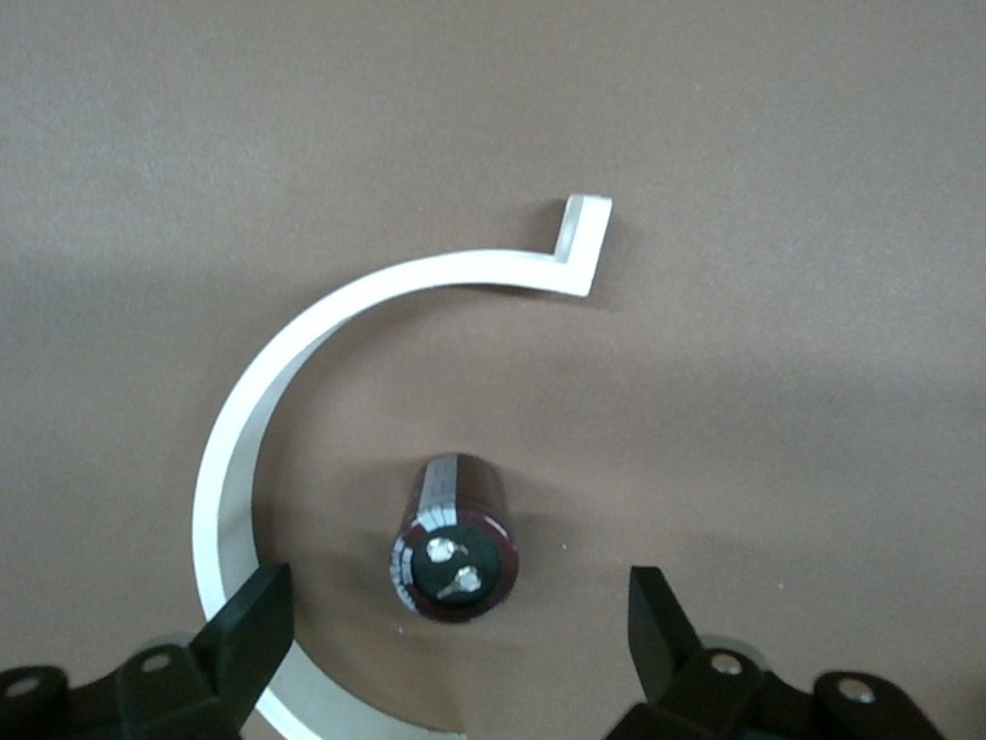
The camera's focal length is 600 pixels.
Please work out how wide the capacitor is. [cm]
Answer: About 2.8 cm.
